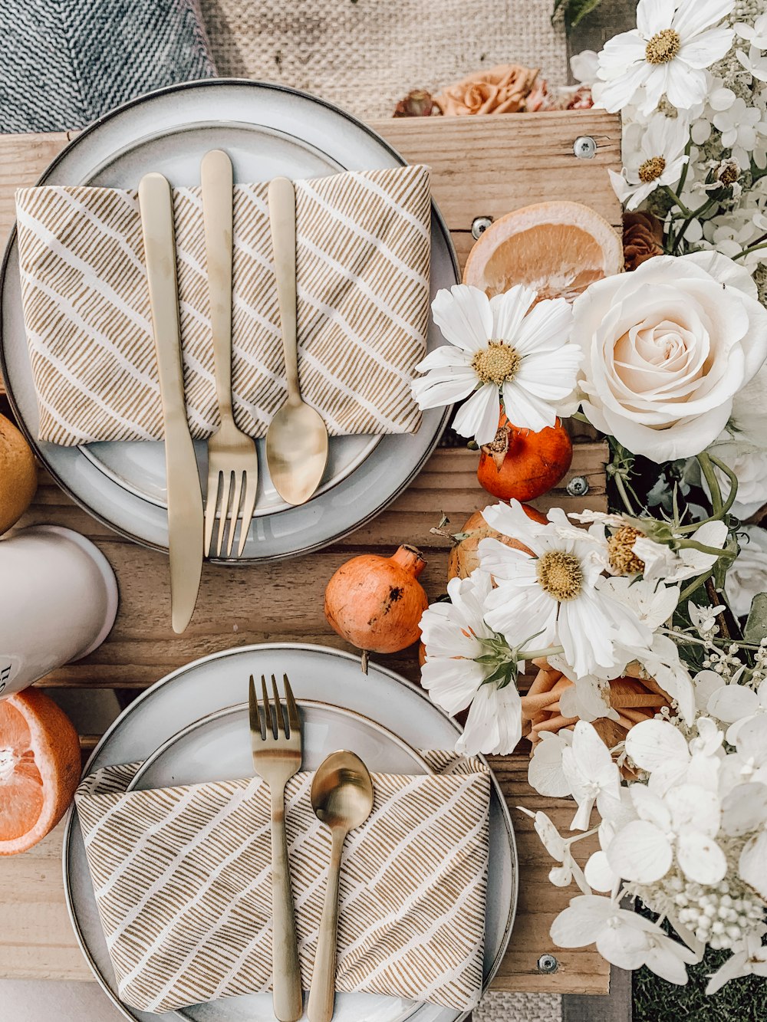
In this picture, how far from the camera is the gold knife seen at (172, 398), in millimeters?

526

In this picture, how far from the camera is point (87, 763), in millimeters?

564

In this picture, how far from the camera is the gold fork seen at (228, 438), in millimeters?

531

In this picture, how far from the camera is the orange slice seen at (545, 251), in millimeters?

519

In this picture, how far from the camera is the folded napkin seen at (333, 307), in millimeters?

522

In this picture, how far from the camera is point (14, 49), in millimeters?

696

